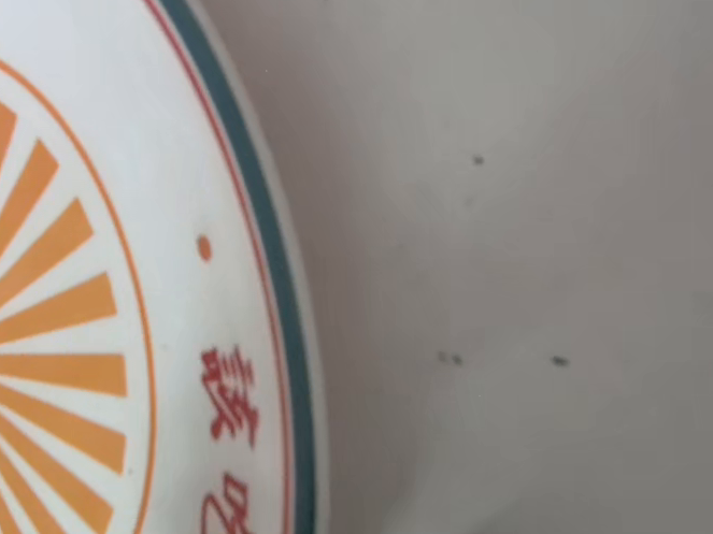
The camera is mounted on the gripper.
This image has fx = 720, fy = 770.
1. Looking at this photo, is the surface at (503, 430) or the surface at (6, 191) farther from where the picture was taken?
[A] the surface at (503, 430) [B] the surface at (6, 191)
B
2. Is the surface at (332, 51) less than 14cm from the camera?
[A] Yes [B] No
A
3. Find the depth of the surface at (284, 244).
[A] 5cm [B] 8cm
B
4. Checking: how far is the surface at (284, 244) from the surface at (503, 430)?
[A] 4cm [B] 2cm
A
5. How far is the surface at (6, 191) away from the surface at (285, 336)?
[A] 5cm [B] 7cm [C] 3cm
B
